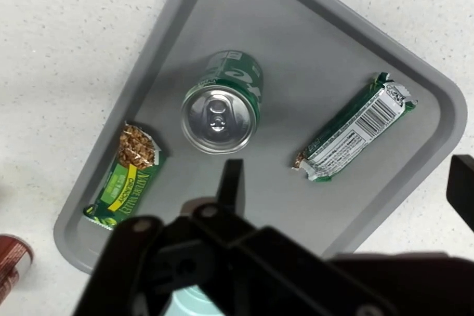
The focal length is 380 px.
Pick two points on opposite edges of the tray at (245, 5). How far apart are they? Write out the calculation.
Actual size ~ 30.3 cm
Edge pixels: (124, 85), (386, 216)
Size in pixels = sqrt((386 - 124)**2 + (216 - 85)**2) = 293 px
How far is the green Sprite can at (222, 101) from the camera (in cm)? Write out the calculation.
Actual size ~ 5.3 cm
Edge pixels: (184, 98), (259, 105)
Size in pixels = sqrt((259 - 184)**2 + (105 - 98)**2) = 75 px
Distance from the camera = focal length * actual size / size in pixels = 380 * 5.3 / 75 = 26.9 cm
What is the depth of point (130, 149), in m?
0.373
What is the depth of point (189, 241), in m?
0.104
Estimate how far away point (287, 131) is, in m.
0.390
